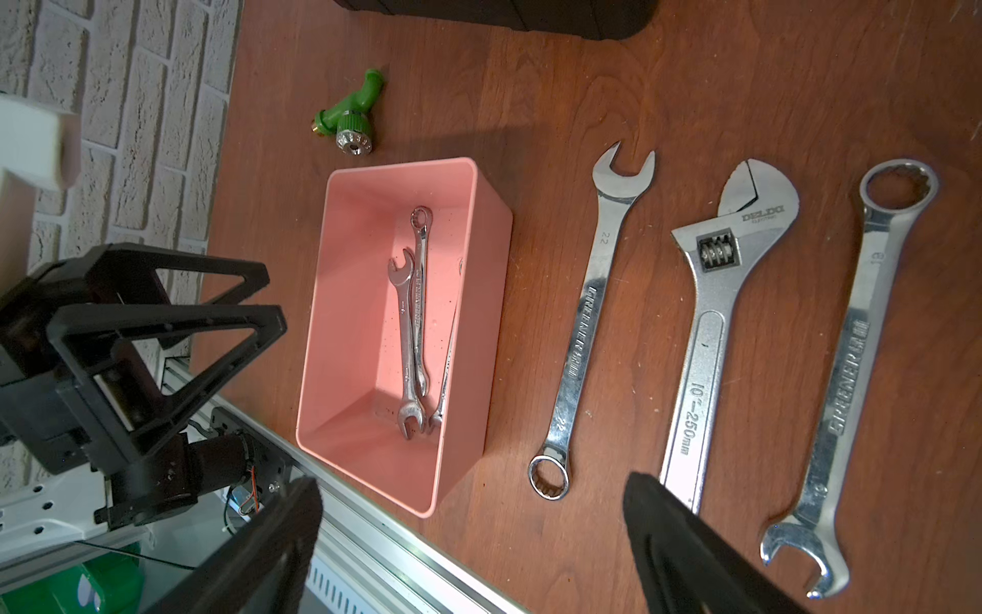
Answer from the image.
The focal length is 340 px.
### In the gripper frame, how far must I translate up or down so I'm aligned with the adjustable wrench at [724, 244]?
Go 2.3 centimeters up.

### TCP to the thin wrench at [421, 220], side/vertical/depth components?
Approximately 6.3 centimeters left, 0.2 centimeters up and 28.6 centimeters forward.

### Report the horizontal and vertical correction that brings the gripper in line with the broad open-ended wrench at [619, 190].
10.1 centimeters right and 4.4 centimeters up, then it's aligned.

### The smaller open-ended wrench at [806, 529] — how far ahead of the fingertips along the approach axis?
The smaller open-ended wrench at [806, 529] is 5.9 centimeters ahead.

### What's the straight-line gap from fingertip to the pink box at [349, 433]?
That's about 26.7 centimeters.

### What advance is still needed to bring the fingertips level with the broad open-ended wrench at [619, 190]?
20.0 centimeters or so.

### The smaller open-ended wrench at [806, 529] sideways from the fingers: how far?
My estimate is 18.4 centimeters right.

